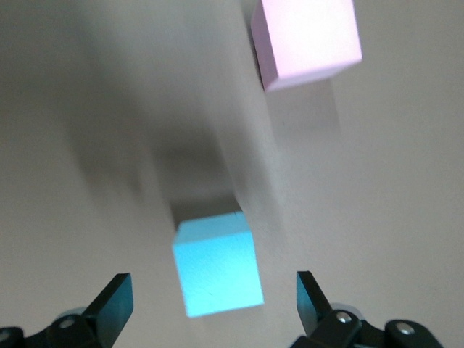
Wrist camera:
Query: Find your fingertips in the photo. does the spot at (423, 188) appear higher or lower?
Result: higher
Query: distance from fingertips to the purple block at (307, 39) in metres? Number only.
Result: 0.166
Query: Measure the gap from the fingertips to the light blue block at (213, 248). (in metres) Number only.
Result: 0.034
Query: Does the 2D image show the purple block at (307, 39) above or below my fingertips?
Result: above
